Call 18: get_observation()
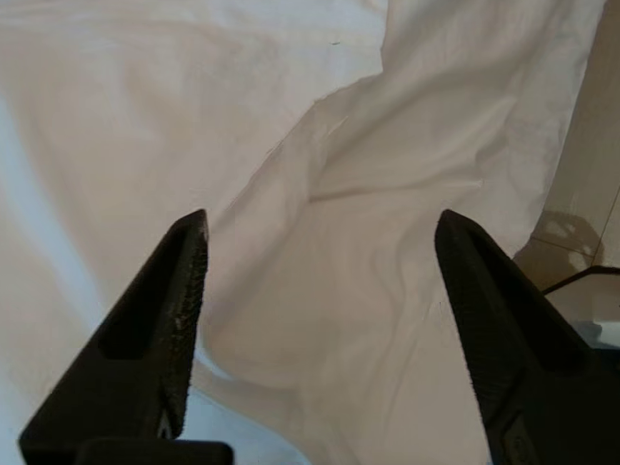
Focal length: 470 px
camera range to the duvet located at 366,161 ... 12.1 inches
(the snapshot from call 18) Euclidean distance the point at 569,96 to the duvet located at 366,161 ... 7.9 inches
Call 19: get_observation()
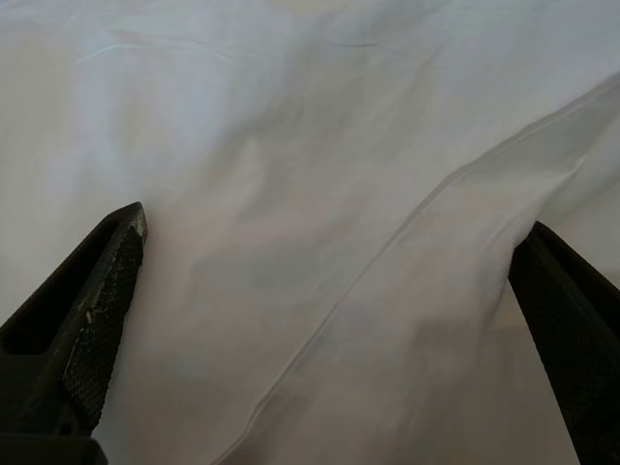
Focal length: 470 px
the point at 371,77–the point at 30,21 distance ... 5.0 inches
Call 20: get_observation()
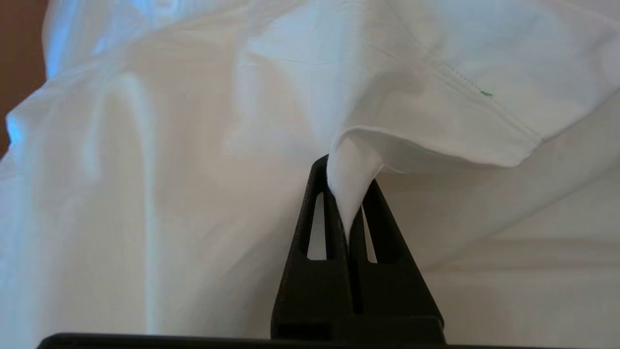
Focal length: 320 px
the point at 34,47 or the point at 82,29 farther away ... The point at 34,47
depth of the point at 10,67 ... 66.9 inches
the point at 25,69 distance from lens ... 68.5 inches
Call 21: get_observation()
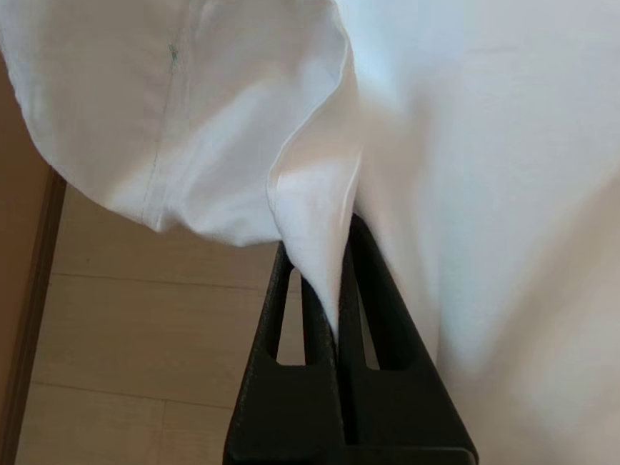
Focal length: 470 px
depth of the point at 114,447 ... 30.5 inches
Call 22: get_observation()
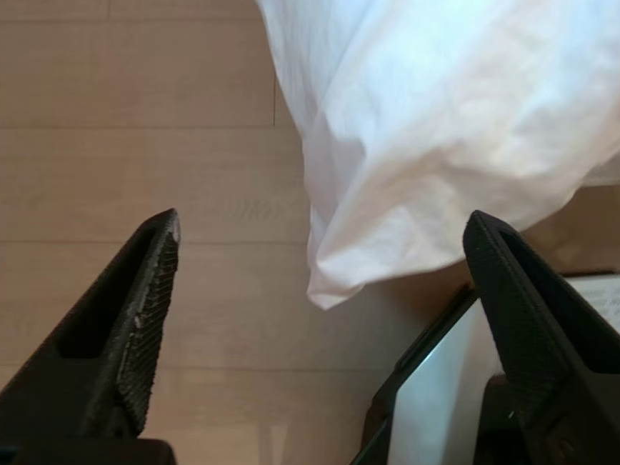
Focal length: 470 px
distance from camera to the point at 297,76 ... 15.0 inches
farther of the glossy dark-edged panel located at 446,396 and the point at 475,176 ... The glossy dark-edged panel located at 446,396
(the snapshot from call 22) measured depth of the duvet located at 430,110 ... 10.8 inches
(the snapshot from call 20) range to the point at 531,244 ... 5.5 inches
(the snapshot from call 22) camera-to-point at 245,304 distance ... 28.9 inches
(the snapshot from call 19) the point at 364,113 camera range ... 5.0 inches
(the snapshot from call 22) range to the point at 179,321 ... 28.8 inches
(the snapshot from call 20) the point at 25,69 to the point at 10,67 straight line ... 2.3 inches
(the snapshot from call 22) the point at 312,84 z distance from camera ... 13.5 inches
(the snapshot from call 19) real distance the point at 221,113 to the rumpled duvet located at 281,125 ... 0.7 inches
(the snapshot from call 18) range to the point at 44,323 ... 6.6 inches
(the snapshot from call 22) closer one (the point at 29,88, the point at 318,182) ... The point at 318,182
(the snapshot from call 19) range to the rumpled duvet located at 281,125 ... 5.0 inches
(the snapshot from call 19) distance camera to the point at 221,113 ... 5.1 inches
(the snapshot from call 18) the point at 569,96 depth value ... 15.3 inches
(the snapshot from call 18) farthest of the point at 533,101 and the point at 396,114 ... The point at 533,101
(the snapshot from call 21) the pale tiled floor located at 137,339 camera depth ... 31.2 inches
